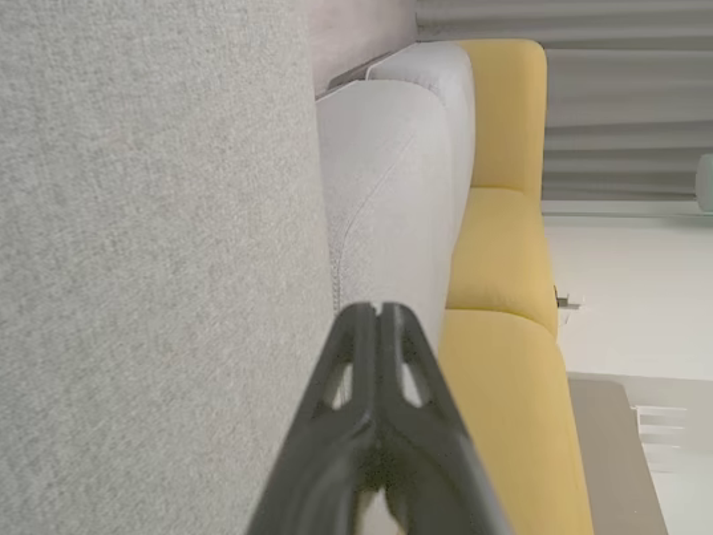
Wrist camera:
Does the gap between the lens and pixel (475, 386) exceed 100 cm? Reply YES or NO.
YES
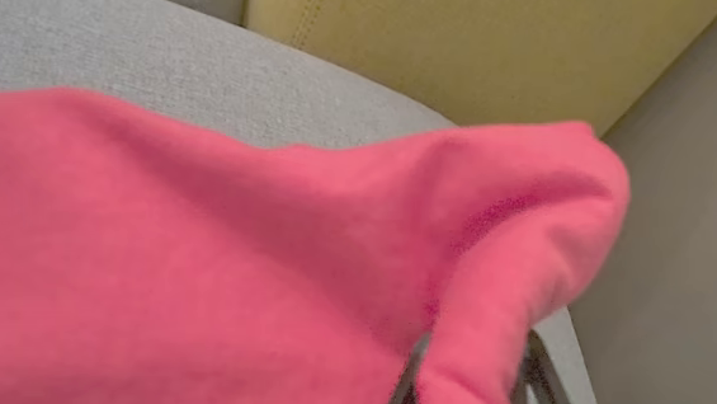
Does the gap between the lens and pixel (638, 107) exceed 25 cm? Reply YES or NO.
YES
